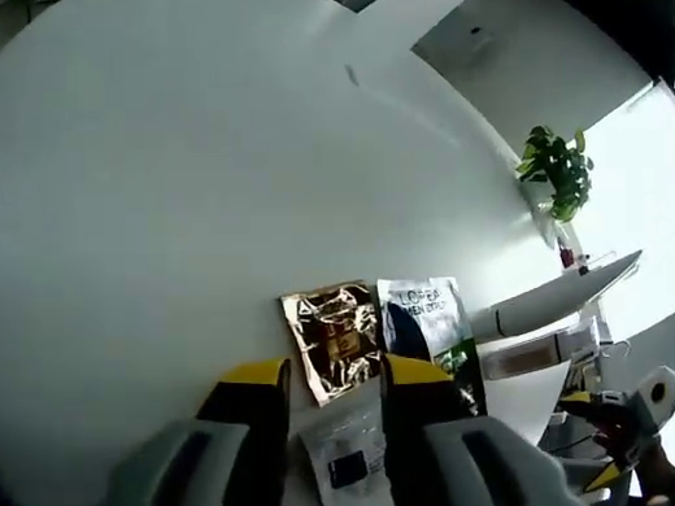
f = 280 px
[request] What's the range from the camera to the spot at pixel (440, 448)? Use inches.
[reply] 2.1 in
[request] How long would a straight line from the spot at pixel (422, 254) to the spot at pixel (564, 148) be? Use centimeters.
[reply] 90.6 cm
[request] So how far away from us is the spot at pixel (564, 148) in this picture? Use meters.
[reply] 0.660 m
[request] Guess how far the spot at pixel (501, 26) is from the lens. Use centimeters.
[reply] 180.4 cm
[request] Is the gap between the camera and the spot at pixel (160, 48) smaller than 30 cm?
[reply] yes
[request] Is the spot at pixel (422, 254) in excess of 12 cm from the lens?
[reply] yes
